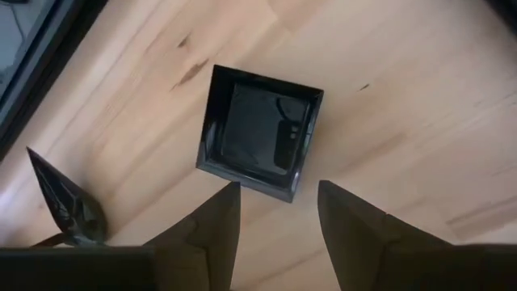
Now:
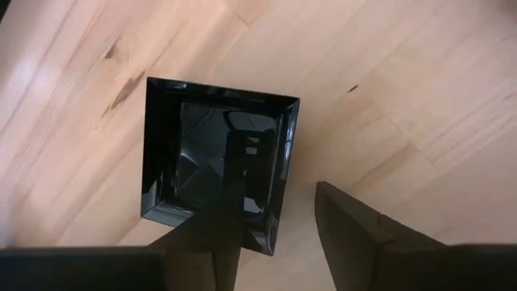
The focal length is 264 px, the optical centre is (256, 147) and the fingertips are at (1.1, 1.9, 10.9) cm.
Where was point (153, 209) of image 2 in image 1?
[204, 164]
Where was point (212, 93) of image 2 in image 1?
[259, 80]
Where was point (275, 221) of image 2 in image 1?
[296, 180]
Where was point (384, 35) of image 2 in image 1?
[394, 48]
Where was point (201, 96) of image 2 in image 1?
[250, 82]
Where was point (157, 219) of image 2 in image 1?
[209, 170]
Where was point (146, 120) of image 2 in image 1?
[209, 96]
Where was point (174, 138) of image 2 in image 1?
[225, 110]
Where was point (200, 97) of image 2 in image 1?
[249, 82]
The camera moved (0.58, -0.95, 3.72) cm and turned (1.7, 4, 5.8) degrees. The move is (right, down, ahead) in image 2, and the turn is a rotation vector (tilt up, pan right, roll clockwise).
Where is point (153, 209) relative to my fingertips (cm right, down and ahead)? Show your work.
In image 1: (204, 164)
Lens distortion: small
Without the rotation = (204, 164) rotated by (-1.7, -4, -5.8) degrees = (187, 178)
Parallax in x = 187 - 153 = 34 px
Pixels from centre = 187 - 256 = -69 px
Depth = (focal length × move right - pixels from centre × move ahead) / parallax = (264 × 0.58 - (-69) × 3.72) / 34 = (153.12 - (-256.68)) / 34 = 409.8 / 34 = 12.1 cm
Right of the camera = (x - centre x) × depth / focal length = (153 - 256) × 12.1 / 264 = -4.7 cm
Down from the camera = (y - centre y) × depth / focal length = (209 - 147) × 12.1 / 264 = 2.8 cm
Offset = (right, down, depth) - fingertips = (-4.7, 2.8, 12.1) - (1.1, 1.9, 10.9) = (-5.8, 0.9, 1.2) cm
If I closed now, would that point be between the fingertips? no
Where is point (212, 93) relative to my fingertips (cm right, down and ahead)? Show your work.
In image 1: (259, 80)
Lens distortion: small
Without the rotation = (259, 80) rotated by (-1.7, -4, -5.8) degrees = (234, 89)
Parallax in x = 234 - 212 = 22 px
Pixels from centre = 234 - 256 = -22 px
Depth = (focal length × move right - pixels from centre × move ahead) / parallax = (264 × 0.58 - (-22) × 3.72) / 22 = (153.12 - (-81.84)) / 22 = 234.96 / 22 = 10.7 cm
Right of the camera = (x - centre x) × depth / focal length = (212 - 256) × 10.7 / 264 = -1.8 cm
Down from the camera = (y - centre y) × depth / focal length = (93 - 147) × 10.7 / 264 = -2.2 cm
Offset = (right, down, depth) - fingertips = (-1.8, -2.2, 10.7) - (1.1, 1.9, 10.9) = (-2.9, -4.1, -0.2) cm
If I closed now, would that point be between the fingertips? no
